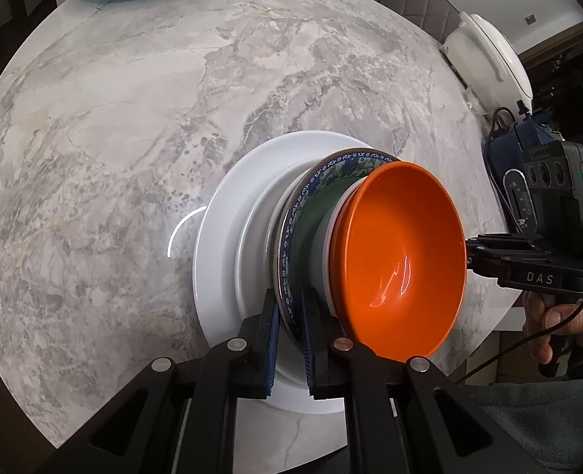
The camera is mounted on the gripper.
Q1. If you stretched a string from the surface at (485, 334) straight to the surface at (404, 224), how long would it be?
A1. 34 cm

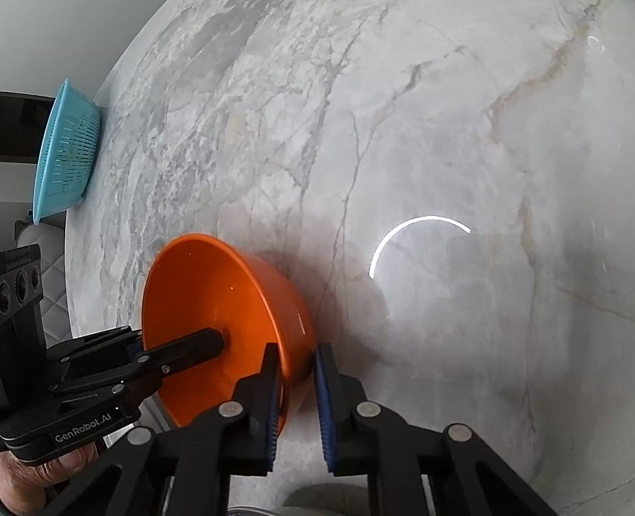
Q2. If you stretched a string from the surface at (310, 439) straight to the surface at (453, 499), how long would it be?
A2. 12 cm

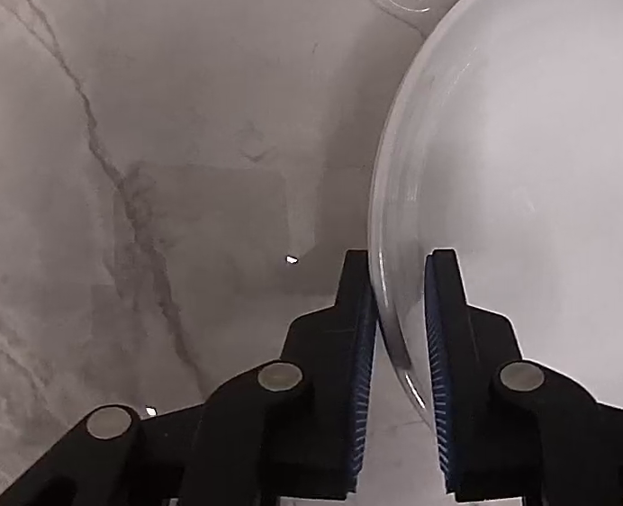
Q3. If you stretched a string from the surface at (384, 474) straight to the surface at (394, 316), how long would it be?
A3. 5 cm

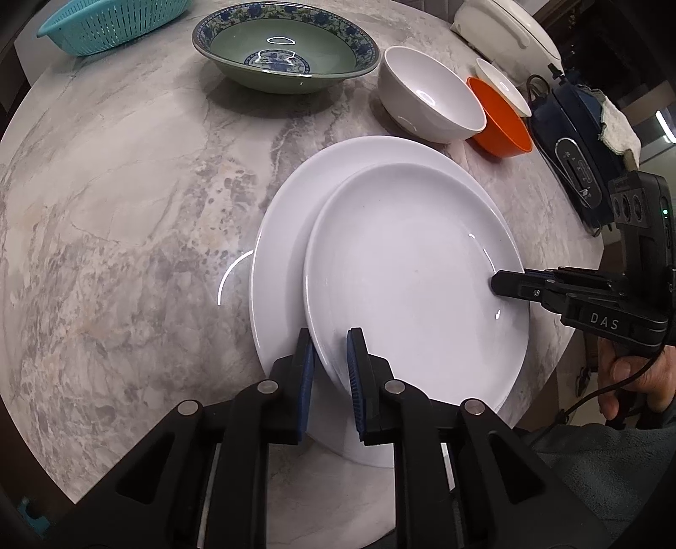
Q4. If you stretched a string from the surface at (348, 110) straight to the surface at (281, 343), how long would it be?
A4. 19 cm

